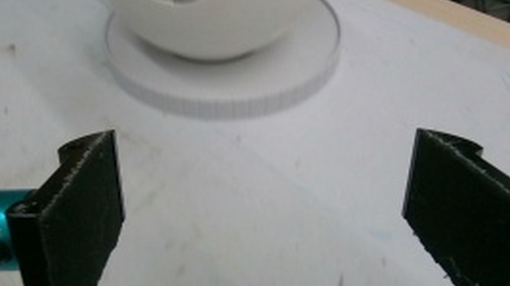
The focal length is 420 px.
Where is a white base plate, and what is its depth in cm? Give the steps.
Position in the image: (249, 86)
Opposite edges: (112, 72), (337, 51)
Apparent size = sqrt((337 - 112)^2 + (72 - 51)^2) = 226 px
Physical size: about 14.7 cm
Depth = focal length * physical size / apparent size = 420 * 14.7 / 226 = 27.3 cm
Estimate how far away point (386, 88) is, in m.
0.270
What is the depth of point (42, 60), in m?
0.293
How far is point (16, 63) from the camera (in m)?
0.290
